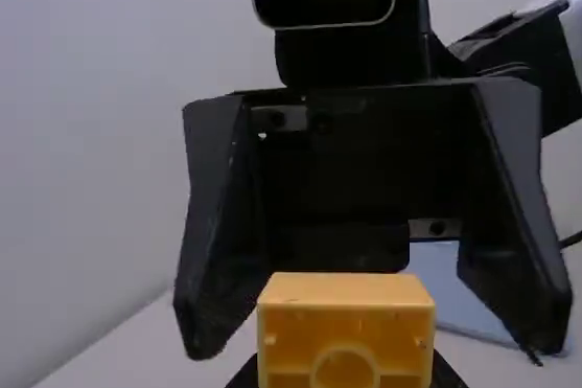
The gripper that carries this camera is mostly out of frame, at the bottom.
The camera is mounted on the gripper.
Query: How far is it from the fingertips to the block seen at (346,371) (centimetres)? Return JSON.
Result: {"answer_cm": 2.0}
